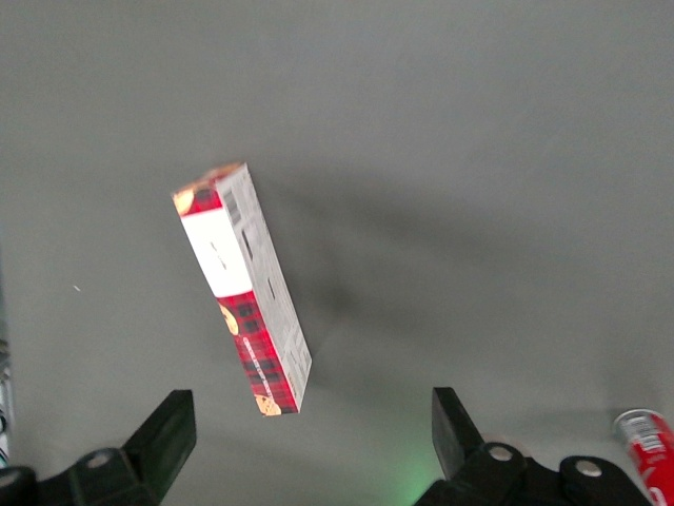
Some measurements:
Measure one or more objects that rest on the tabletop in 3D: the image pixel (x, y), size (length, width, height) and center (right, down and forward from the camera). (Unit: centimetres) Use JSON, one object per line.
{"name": "red and white box", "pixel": [226, 231], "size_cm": [24.0, 4.6, 8.7], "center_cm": [-7.9, 3.7, 40.6]}

